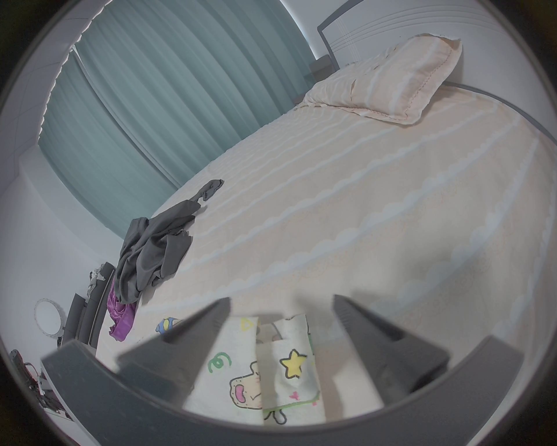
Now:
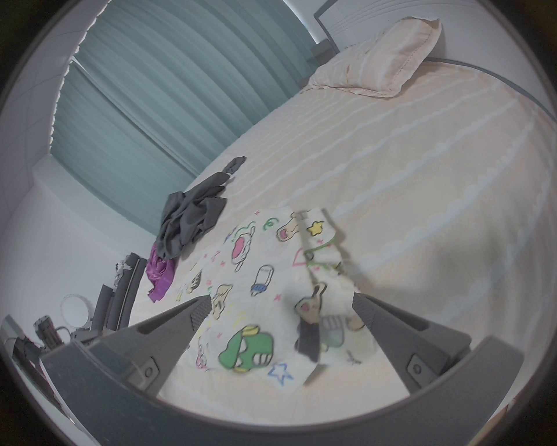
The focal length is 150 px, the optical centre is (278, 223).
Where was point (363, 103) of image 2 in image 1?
[373, 129]
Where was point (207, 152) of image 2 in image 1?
[191, 164]
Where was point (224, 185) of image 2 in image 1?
[194, 214]
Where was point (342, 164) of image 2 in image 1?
[350, 231]
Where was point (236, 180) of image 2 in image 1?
[207, 211]
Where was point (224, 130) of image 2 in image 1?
[210, 142]
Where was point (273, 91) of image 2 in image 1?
[267, 106]
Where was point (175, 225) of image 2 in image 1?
[132, 264]
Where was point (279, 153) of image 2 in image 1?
[260, 185]
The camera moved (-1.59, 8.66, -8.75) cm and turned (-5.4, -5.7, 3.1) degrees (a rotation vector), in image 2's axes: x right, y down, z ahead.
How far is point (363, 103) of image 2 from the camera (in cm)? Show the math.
Same point in image 1: (373, 129)
Lens distortion: too large to triangulate
Estimated depth ≈ 28.9 cm
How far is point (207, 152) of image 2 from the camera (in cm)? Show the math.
Same point in image 1: (191, 164)
Lens distortion: too large to triangulate
Estimated depth ≈ 140.0 cm
